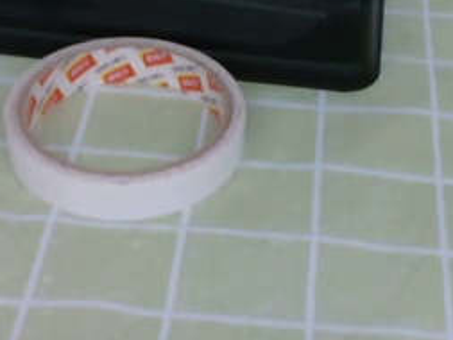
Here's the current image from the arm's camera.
Prompt: Should someone behind the camera, looking the same way, grab the tape roll with their right or left hand to avoid reaching across their body?
A. left B. right
Response: A. left

Prompt: Mirror this picture across its horizontal midline: is the tape roll now left or right of centre?
A. left B. right
Response: A. left

